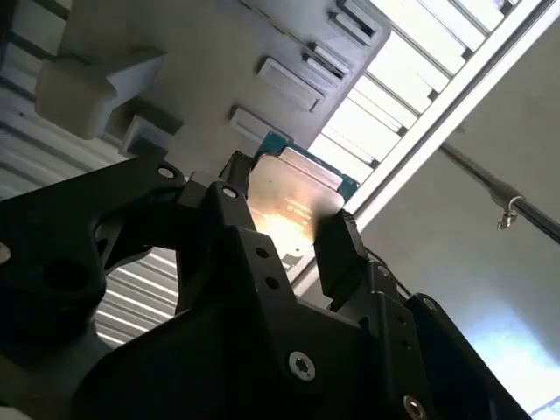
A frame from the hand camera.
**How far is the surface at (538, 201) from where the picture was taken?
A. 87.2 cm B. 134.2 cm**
B.

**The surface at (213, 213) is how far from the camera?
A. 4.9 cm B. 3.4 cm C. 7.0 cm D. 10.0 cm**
D.

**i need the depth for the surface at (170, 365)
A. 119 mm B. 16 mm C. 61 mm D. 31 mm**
C.

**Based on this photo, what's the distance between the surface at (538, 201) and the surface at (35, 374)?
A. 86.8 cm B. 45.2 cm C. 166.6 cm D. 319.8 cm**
C.

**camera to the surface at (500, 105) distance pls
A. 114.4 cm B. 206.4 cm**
A.

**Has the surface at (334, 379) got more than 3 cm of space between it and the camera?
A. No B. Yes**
B.

